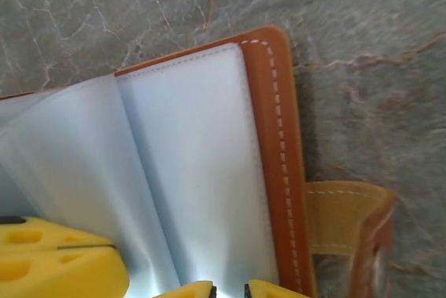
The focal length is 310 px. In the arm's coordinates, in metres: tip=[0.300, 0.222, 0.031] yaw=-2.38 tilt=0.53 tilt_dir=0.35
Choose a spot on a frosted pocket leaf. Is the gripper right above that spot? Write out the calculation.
Frosted pocket leaf: pixel (203, 165)
Going straight down, the gripper lands at: (239, 284)
Error right in the image ≈ -0.011 m
Error up in the image ≈ 0.038 m
Image right, in the arm's axes = (cos(yaw), sin(yaw)) = (cos(-2.38), sin(-2.38)) = (-0.724, -0.690)
Image up, in the arm's axes = (-sin(yaw), cos(yaw)) = (0.690, -0.724)
Move = error right × image right + error up × image up = -0.011 × (-0.724, -0.690) + 0.038 × (0.690, -0.724) = (0.034, -0.020) m
Goal = tip + move = (0.300, 0.222) + (0.034, -0.020) = (0.334, 0.202) m
Length of the move = √(0.034² + (-0.020)²) = 0.039 m
Lined up (within 0.02 m)? 0.039 ≥ 0.02, so no
